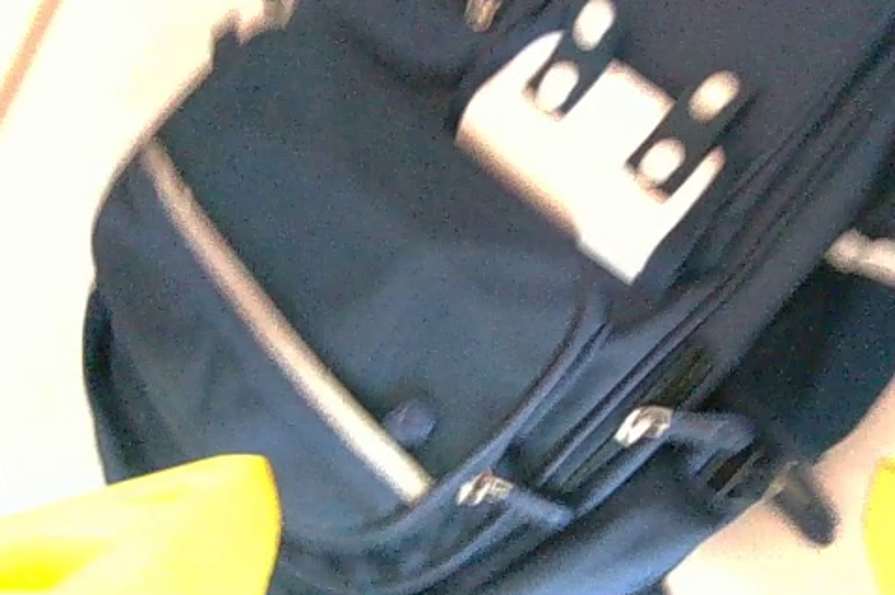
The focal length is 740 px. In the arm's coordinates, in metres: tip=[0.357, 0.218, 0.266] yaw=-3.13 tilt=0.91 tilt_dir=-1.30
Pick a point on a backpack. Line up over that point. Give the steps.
Backpack: at (530, 253)
Where the gripper would land: (755, 532)
Error right in the image ~ -0.061 m
Error up in the image ~ 0.093 m
Image right, in the arm's axes = (cos(yaw), sin(yaw)) = (cos(-3.13), sin(-3.13)) = (-1.000, -0.012)
Image up, in the arm's axes = (-sin(yaw), cos(yaw)) = (0.012, -1.000)
Move = error right * image right + error up * image up = -0.061 * (-1.000, -0.012) + 0.093 * (0.012, -1.000) = (0.062, -0.092) m
New position = tip + move = (0.357, 0.218) + (0.062, -0.092) = (0.419, 0.126) m
Length of the move = sqrt(0.062**2 + (-0.092)**2) = 0.111 m
Lined up to begin with (within 0.02 m)? 0.111 >= 0.02, so no
